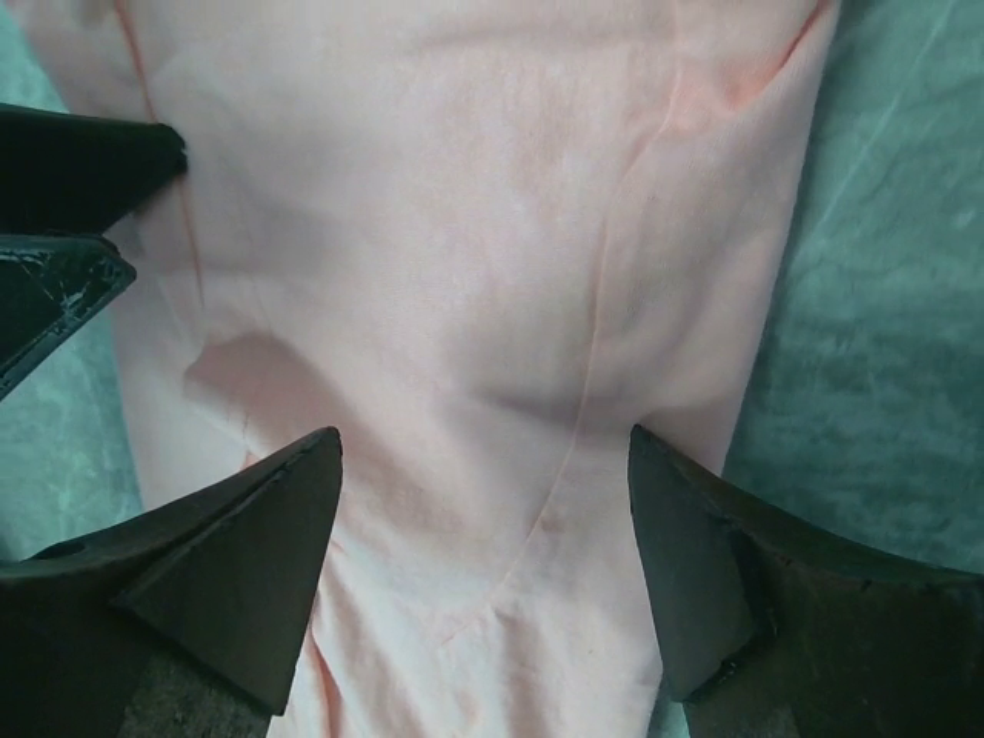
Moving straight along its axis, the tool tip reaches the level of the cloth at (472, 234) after 4.6 cm.
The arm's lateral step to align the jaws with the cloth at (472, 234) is 0.3 cm to the left.
